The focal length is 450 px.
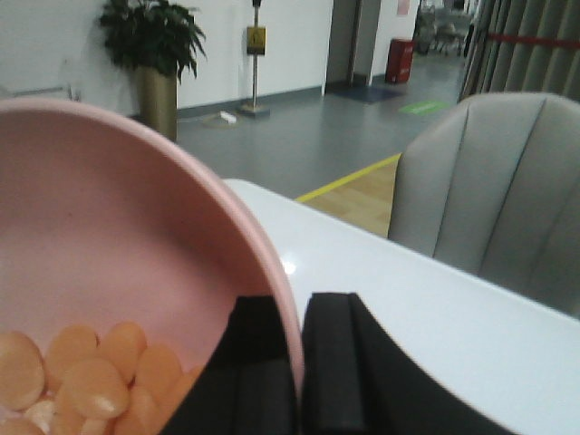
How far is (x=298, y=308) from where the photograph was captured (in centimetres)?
54.5

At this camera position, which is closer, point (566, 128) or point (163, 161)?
point (163, 161)

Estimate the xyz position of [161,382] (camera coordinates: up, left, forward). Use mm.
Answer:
(-62, 44, 158)

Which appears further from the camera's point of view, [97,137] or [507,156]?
[507,156]

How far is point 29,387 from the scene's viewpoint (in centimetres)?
15.4

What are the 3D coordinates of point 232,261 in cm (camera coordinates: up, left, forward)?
(-1.7, 1.7, 13.8)

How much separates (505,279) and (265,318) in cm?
109.8

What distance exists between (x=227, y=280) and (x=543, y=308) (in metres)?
0.56

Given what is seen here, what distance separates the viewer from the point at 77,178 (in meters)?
0.14

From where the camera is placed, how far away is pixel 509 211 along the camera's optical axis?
1.05 meters

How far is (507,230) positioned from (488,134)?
0.23m

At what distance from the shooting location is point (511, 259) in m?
1.05

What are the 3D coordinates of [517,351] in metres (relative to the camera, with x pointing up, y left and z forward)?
(-0.161, -0.256, 0.502)

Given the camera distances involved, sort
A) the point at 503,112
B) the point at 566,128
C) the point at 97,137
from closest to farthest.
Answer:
the point at 97,137
the point at 566,128
the point at 503,112

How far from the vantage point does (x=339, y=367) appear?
0.295 ft

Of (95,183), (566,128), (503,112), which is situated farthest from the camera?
(503,112)

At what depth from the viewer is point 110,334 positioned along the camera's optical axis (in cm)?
16.2

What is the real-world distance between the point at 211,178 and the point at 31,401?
11.3cm

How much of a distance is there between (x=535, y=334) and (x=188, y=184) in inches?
21.15

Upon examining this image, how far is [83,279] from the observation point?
16.1cm

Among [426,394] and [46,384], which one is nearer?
[426,394]

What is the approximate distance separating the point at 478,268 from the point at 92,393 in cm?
112.1

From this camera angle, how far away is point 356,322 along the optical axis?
0.10 m
